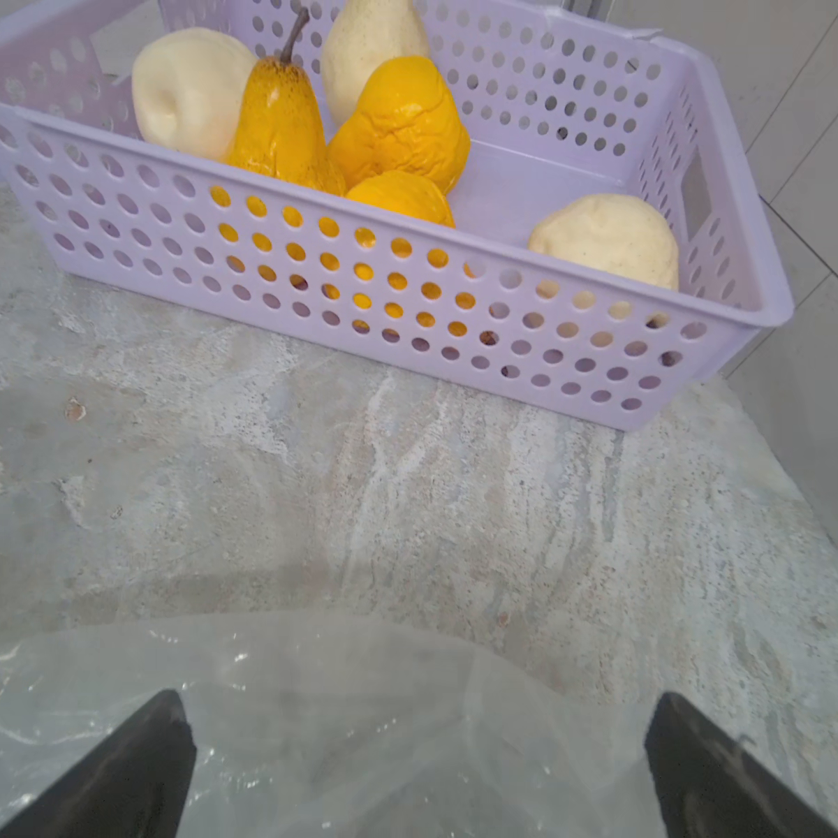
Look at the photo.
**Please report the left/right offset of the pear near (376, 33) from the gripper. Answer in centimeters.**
Left: 2.7 cm

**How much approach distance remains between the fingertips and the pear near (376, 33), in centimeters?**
29.2 cm

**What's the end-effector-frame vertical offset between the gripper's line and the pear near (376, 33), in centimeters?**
Up: 16.8 cm

